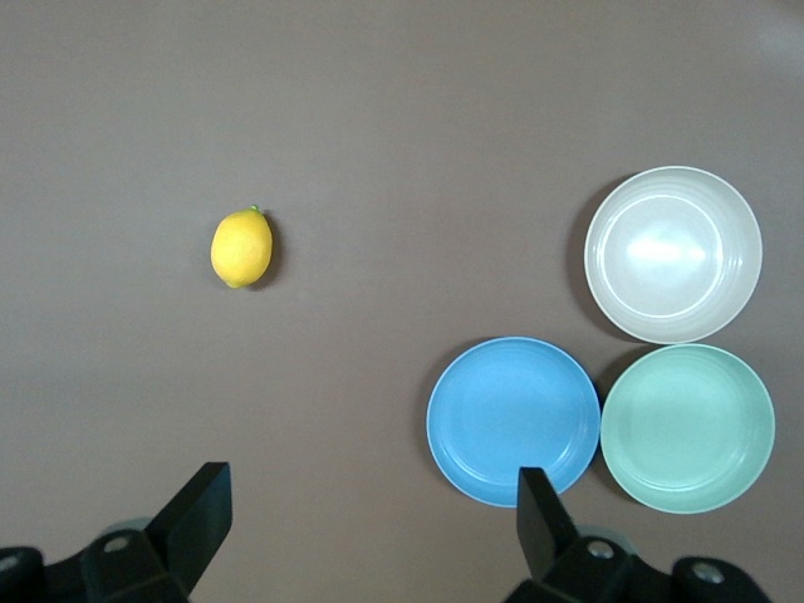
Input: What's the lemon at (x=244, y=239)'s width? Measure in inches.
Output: ~2.6 inches.
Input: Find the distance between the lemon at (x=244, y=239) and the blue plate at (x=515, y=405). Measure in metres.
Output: ~0.355 metres.
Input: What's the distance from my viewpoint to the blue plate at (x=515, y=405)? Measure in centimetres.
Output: ~56.9 centimetres.
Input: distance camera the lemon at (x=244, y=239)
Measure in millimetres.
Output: ~508 millimetres.
